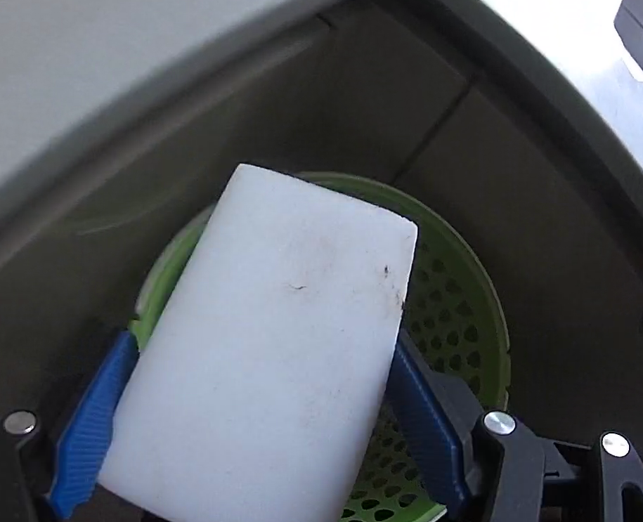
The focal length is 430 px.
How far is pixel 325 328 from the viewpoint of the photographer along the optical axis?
4.18 inches

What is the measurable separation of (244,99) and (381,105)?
12.4 centimetres

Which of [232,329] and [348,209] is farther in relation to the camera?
[348,209]

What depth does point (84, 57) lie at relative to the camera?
4.79 inches

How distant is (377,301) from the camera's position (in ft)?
0.367

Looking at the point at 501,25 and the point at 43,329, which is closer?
the point at 501,25

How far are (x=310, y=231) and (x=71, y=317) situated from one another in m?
0.206

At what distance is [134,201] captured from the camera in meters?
0.205

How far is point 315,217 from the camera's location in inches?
4.74

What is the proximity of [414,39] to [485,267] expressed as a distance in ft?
0.626

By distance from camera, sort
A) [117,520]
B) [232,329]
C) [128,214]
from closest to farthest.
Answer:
1. [232,329]
2. [128,214]
3. [117,520]

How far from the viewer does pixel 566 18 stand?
209 mm

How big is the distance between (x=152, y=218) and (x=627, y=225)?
287 mm

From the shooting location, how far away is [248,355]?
100mm

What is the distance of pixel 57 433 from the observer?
65mm

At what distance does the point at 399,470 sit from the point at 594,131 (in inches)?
11.75

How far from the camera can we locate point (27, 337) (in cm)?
21.1

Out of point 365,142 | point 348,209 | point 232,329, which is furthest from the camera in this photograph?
point 365,142

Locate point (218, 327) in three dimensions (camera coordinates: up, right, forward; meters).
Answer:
(-0.016, -0.024, 0.102)

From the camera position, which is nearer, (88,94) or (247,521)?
(247,521)

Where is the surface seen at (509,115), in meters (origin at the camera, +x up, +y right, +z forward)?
(0.084, 0.116, 0.233)

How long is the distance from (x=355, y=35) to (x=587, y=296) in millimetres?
240

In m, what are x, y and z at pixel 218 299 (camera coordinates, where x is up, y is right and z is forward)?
(-0.010, -0.025, 0.105)
